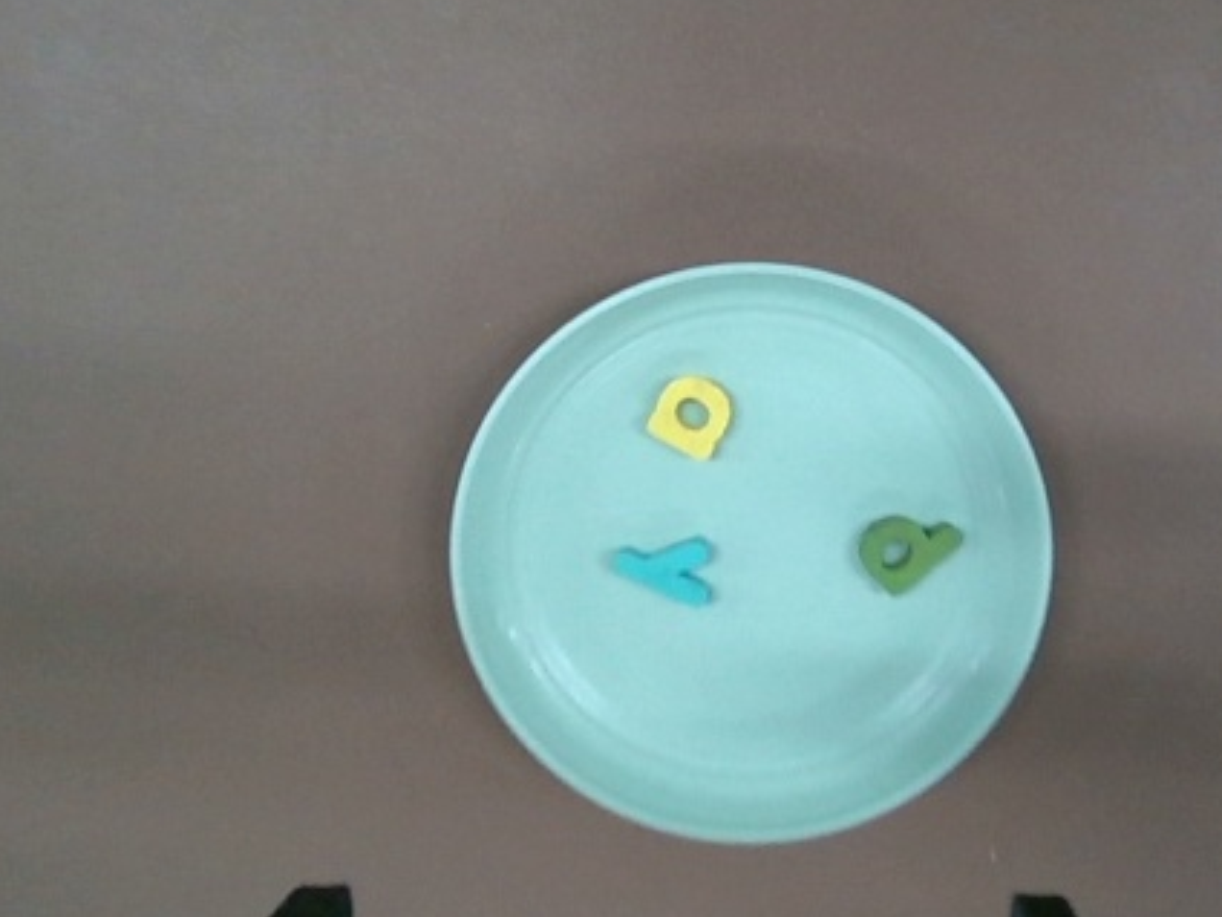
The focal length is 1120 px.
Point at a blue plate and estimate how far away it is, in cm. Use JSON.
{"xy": [788, 707], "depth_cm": 40.1}
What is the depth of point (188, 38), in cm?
35.3
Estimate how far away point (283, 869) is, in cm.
42.2
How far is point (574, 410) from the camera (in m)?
0.37
